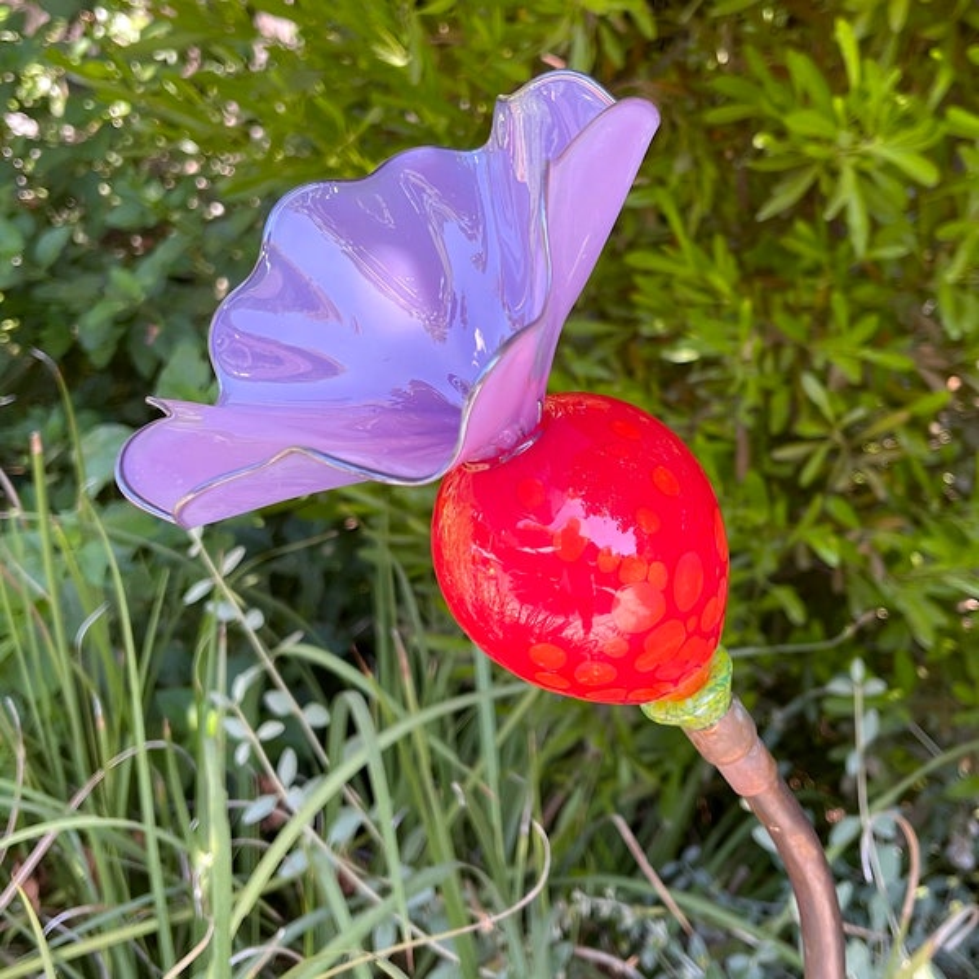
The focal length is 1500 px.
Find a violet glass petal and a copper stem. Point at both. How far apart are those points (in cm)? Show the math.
Violet glass petal: pixel (402, 312), depth ~ 54.2 cm
Copper stem: pixel (784, 832), depth ~ 57.5 cm
Gap across the image ~ 24.4 cm
Depth gap = 57.5 - 54.2 = 3.3 cm
Distance = sqrt(gap across the image**2 + depth gap**2) = sqrt(24.4**2 + 3.3**2) = 24.6 cm
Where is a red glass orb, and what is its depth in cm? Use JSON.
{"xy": [589, 557], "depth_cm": 50.5}
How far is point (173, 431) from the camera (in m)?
0.50
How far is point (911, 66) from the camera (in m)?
0.73
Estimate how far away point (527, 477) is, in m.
0.51
